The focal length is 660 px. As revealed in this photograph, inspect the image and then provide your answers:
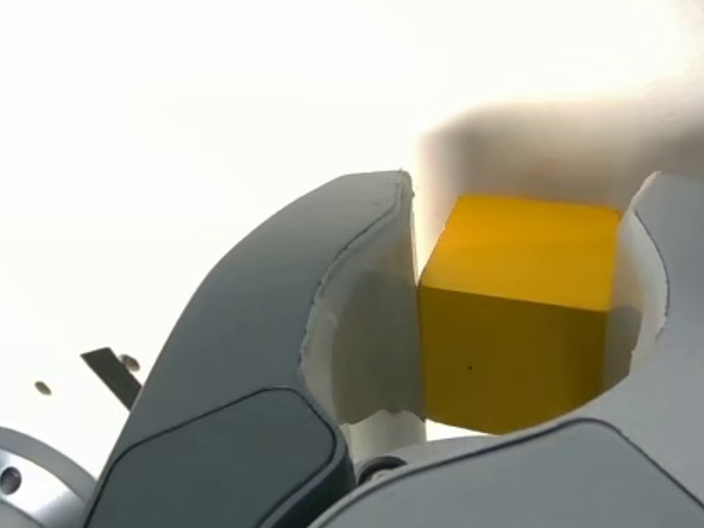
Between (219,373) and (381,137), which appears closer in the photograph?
(219,373)

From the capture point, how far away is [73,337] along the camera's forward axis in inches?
10.93

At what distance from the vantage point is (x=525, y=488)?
5.8 centimetres

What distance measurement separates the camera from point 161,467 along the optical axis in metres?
0.071

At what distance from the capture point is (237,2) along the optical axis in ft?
0.540

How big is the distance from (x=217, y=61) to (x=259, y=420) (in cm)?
12.8

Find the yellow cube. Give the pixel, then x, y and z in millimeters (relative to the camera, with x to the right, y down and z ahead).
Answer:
(520, 308), at (31, 8, 121)

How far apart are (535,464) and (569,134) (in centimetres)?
11.0

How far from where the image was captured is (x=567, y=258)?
13.4 cm

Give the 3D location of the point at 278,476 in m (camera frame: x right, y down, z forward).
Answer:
(-0.007, 0.021, 0.068)

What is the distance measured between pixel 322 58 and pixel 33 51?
9.3 cm

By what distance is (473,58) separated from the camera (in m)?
0.150

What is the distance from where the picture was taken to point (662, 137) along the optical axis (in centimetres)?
14.4

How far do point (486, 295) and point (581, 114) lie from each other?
5.5cm

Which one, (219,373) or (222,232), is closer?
(219,373)

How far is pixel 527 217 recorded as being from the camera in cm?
15.4

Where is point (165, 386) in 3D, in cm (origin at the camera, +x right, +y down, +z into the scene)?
(-2.2, 1.4, 8.0)

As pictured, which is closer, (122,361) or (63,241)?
(63,241)
